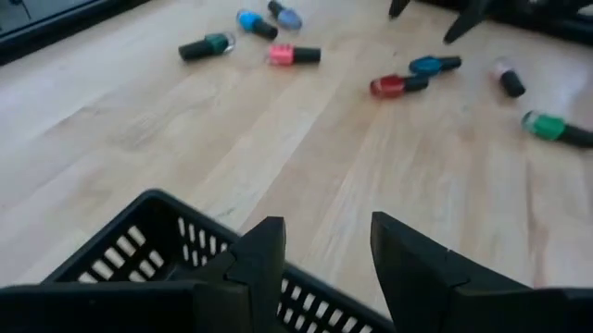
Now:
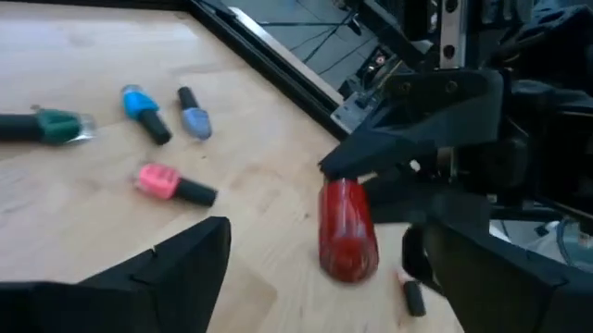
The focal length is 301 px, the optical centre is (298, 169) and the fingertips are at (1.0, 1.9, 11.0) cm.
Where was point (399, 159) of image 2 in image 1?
out of view
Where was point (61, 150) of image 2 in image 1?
[223, 57]
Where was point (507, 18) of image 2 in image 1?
out of view
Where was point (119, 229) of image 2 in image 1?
[269, 85]
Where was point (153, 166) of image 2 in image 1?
[274, 47]
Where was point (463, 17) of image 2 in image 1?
out of view
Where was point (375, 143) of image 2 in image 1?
out of view
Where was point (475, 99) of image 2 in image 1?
out of view
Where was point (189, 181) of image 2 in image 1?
[300, 48]
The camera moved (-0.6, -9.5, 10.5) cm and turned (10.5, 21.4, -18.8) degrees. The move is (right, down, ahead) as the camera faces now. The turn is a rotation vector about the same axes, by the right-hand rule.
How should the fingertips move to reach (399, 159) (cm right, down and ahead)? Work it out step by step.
Same point in image 1: out of view, so can't triangulate
Depth ~ 12.4 cm
Right of the camera = (x - centre x) * depth / focal length = (399 - 298) * 12.4 / 301 = 4.2 cm
Down from the camera = (y - centre y) * depth / focal length = (159 - 169) * 12.4 / 301 = -0.4 cm
Offset = (right, down, depth) - fingertips = (4.2, -0.4, 12.4) - (1.0, 1.9, 11.0) = (3.2, -2.3, 1.4) cm
Between the fingers? no
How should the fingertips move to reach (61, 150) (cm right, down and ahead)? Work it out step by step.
Same point in image 1: (223, 57)
Lens distortion: small
Corrected for the turn = (223, 57) rotated by (-10.5, -21.4, 18.8) degrees = (134, 65)
Disparity in y = 65 - 150 = -85 px
Pixels from centre = 65 - 169 = -104 px
Depth = (focal length * move down - pixels from centre * move ahead) / disparity = (301 * (-9.5) - (-104) * 10.5) / (-85) = (-2859.5 - (-1092)) / (-85) = -1767.5 / (-85) = 20.8 cm
Right of the camera ~ -16.6 cm
Down from the camera ~ -1.4 cm
Offset = (right, down, depth) - fingertips = (-16.6, -1.4, 20.8) - (1.0, 1.9, 11.0) = (-17.6, -3.3, 9.8) cm
Between the fingers? no
